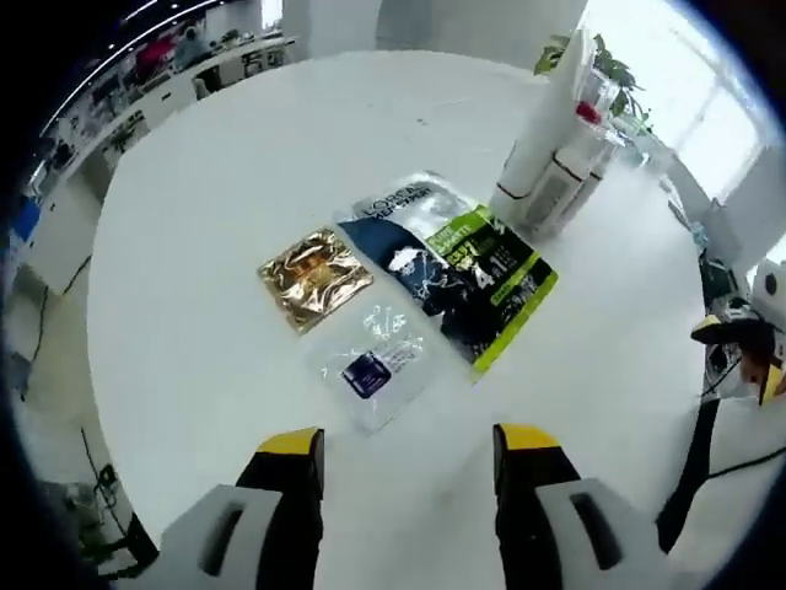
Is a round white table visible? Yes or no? Yes.
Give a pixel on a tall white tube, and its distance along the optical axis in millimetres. (x=550, y=117), 113mm
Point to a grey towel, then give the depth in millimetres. Not visible.
